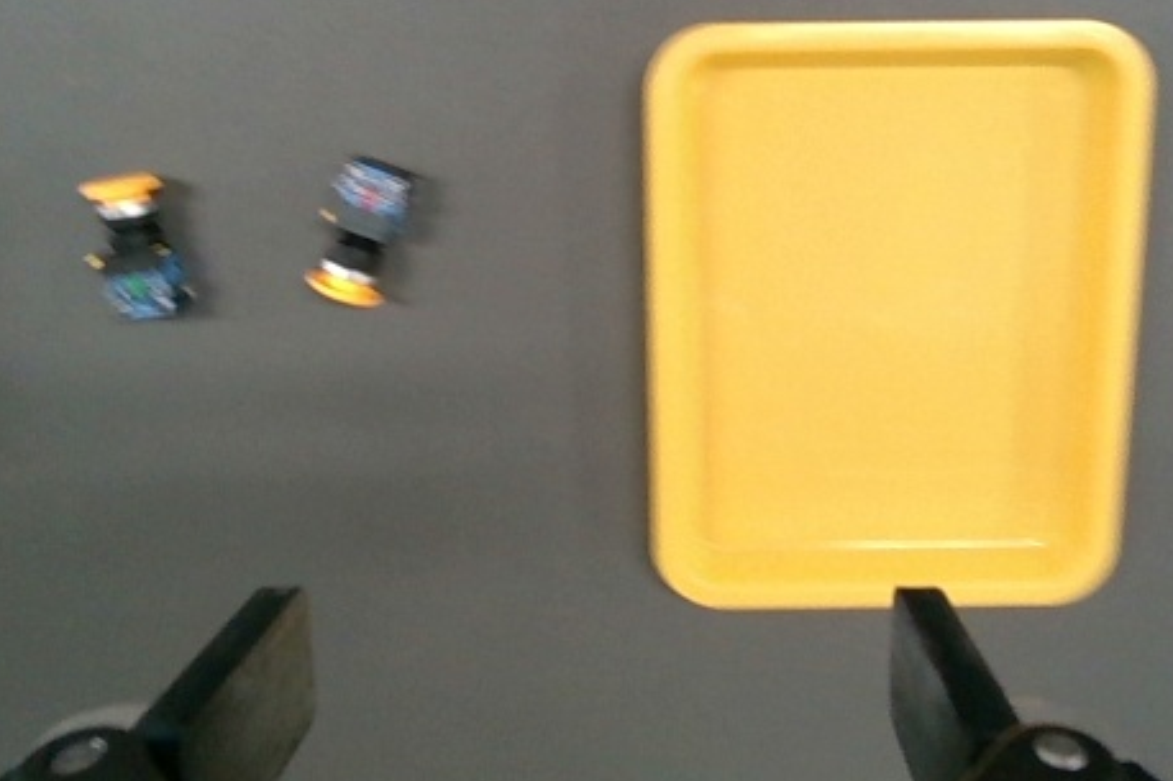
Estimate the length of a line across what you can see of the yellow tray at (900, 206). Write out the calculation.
Actual size ≈ 27.0 cm
Opposite edges: (648, 316), (1137, 312)
Apparent size = √((1137 - 648)² + (316 - 312)²) = 489 px
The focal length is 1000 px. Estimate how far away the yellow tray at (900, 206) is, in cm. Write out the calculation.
Distance = focal length × actual size / apparent size = 1000 × 27.0 / 489 = 55.2 cm
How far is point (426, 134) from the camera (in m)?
0.56
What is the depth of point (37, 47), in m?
0.56
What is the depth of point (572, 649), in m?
0.62
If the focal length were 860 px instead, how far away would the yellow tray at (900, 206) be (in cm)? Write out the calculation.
Distance = focal length × actual size / apparent size = 860 × 27.0 / 489 = 47.5 cm
